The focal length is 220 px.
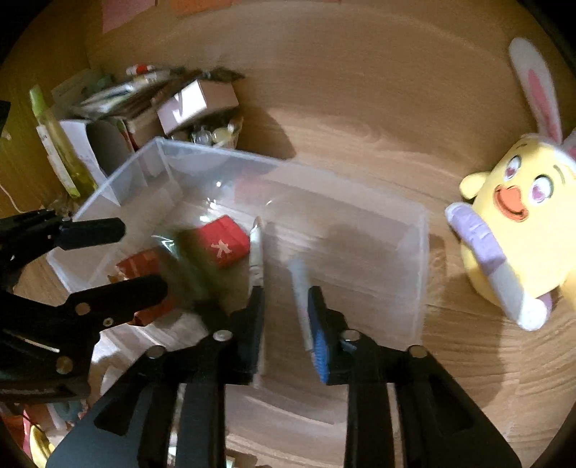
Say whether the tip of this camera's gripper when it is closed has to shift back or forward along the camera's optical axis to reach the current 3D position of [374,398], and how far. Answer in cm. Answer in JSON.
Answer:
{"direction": "back", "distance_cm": 8.2}

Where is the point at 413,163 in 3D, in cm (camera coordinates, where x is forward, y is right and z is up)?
(22.9, 15.8, 9.3)

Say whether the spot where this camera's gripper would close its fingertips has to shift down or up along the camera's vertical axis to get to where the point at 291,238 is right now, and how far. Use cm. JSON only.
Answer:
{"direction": "up", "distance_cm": 3.7}

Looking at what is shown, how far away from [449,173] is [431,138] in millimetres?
55

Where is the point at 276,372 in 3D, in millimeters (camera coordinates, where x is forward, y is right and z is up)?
(141, -5, -97)

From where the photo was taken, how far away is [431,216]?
0.761 ft

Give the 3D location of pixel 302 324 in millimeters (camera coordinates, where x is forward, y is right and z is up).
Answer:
(163, 14, -66)

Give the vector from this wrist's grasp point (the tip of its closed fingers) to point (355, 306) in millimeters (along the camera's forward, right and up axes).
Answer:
(40, 57, -18)

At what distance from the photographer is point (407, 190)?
0.258 metres

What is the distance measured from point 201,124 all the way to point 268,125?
0.086 metres

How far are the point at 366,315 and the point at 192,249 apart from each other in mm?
158

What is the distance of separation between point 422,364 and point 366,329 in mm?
105

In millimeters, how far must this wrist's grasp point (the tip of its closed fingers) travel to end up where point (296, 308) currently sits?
46

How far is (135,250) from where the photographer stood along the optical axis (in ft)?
0.655

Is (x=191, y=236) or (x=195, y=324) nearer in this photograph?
(x=195, y=324)

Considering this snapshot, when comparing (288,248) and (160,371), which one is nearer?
(160,371)

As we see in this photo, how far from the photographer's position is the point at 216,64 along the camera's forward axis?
0.205 meters

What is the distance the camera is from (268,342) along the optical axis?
155mm

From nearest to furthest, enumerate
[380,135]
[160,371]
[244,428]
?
[160,371] < [244,428] < [380,135]

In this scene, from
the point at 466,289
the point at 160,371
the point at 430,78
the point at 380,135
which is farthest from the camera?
the point at 380,135

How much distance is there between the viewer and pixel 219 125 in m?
0.226

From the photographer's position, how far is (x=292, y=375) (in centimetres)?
14.0

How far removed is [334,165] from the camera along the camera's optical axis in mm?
275

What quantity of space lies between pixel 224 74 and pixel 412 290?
272 mm

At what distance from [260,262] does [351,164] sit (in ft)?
0.575

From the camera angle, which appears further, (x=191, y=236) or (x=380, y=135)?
(x=380, y=135)

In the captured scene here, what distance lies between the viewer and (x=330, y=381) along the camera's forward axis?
66 millimetres
